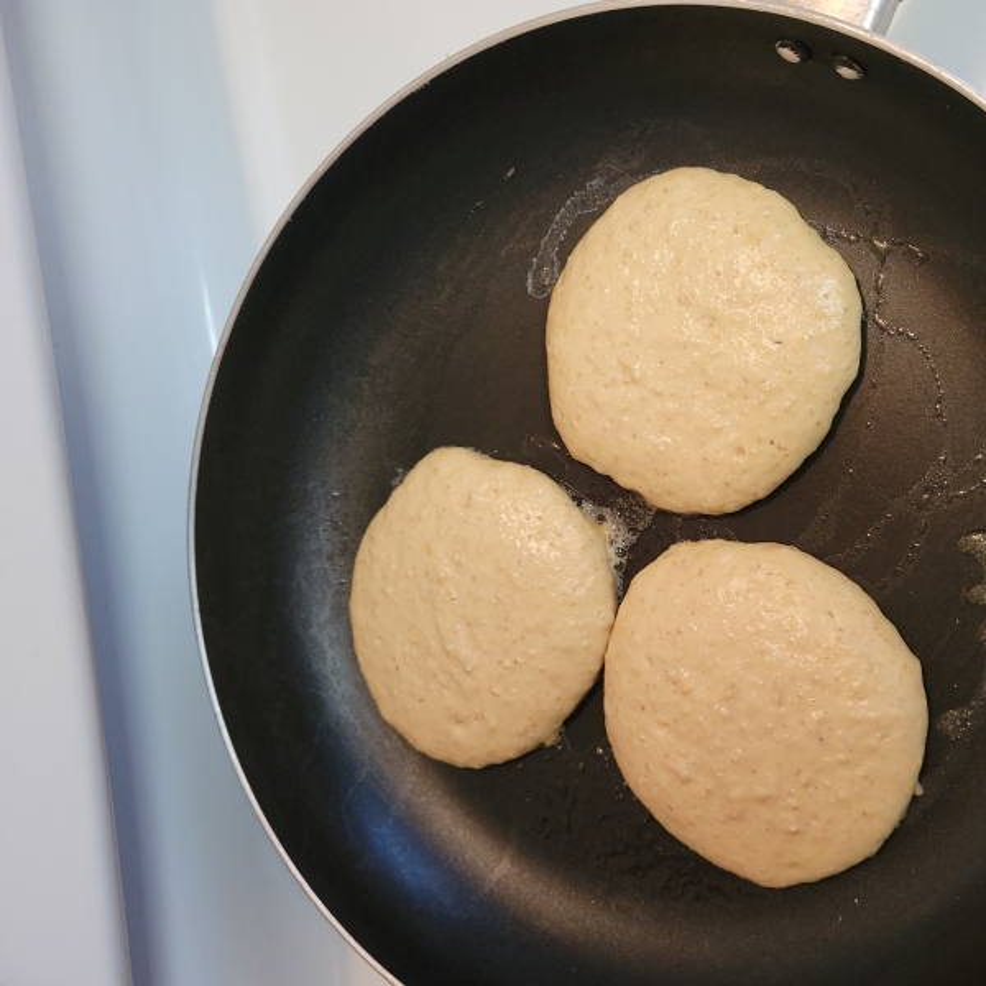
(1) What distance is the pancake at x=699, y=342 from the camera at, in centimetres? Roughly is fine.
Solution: 35
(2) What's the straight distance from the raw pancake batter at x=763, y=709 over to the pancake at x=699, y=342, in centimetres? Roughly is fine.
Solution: 11
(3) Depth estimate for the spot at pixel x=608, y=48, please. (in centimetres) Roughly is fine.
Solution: 36
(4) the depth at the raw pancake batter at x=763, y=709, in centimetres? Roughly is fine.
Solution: 35
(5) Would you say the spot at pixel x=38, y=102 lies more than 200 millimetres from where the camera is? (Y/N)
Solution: Y
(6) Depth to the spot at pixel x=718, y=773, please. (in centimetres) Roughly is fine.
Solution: 36
